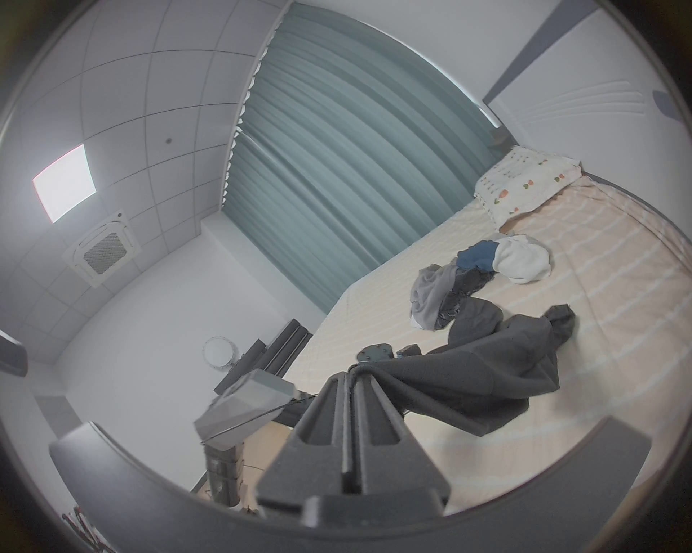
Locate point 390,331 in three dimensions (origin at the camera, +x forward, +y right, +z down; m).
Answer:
(0.766, 0.193, 0.234)

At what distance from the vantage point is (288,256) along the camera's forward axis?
2849mm

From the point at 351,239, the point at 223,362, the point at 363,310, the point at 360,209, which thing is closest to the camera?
the point at 363,310

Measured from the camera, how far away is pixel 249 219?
9.102 feet

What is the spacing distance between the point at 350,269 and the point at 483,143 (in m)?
1.932

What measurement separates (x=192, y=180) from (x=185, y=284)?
1.679 meters

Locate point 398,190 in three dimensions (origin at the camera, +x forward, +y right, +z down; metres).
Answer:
(1.555, 0.479, -0.777)

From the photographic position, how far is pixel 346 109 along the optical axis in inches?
50.58

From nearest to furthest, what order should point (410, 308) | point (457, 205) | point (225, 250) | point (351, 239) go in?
point (410, 308)
point (457, 205)
point (351, 239)
point (225, 250)

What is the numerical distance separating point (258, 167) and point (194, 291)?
222.7 centimetres

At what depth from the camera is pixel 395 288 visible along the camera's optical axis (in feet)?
3.562

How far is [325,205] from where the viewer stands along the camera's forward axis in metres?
2.001

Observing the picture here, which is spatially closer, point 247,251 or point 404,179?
point 404,179

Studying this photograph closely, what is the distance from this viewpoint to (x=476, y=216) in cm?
87.1

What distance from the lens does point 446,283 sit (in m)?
0.538

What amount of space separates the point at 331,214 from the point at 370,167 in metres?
0.691

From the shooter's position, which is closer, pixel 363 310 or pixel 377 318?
pixel 377 318

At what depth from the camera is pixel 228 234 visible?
9.543ft

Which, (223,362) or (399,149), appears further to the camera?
(223,362)

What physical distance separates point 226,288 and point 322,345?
251.1 cm

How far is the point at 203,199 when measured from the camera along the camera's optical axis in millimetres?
2387

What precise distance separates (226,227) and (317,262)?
1872mm

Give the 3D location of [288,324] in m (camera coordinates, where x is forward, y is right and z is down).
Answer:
(2.955, -0.939, 0.782)
